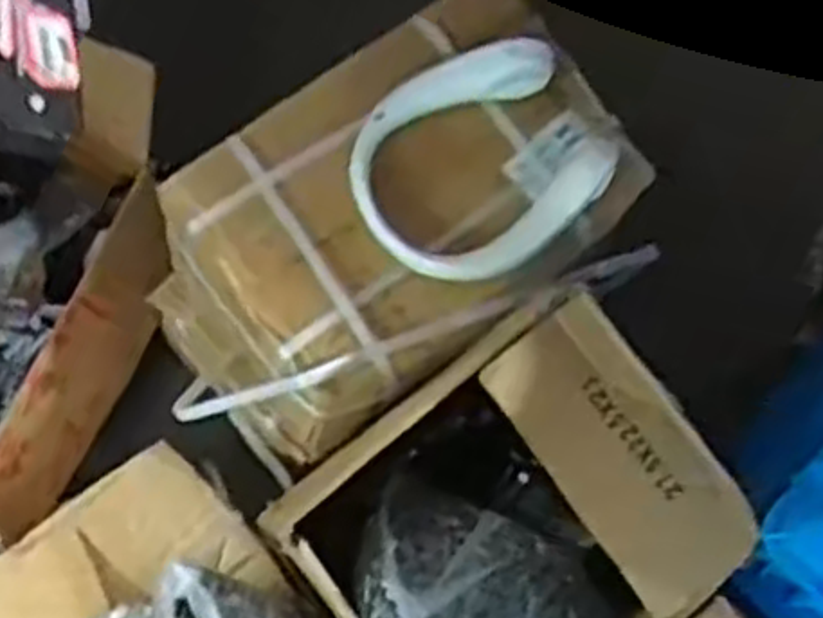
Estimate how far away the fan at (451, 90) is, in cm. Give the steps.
Opposite edges: (350, 193), (557, 61)
True size ≈ 18.8 cm
Size in the image = sqrt((557 - 350)^2 + (193 - 61)^2) = 246 px
Focal length ≈ 1130 px
Distance from the camera = focal length * true size / size in the image = 1130 * 18.8 / 246 = 86.4 cm
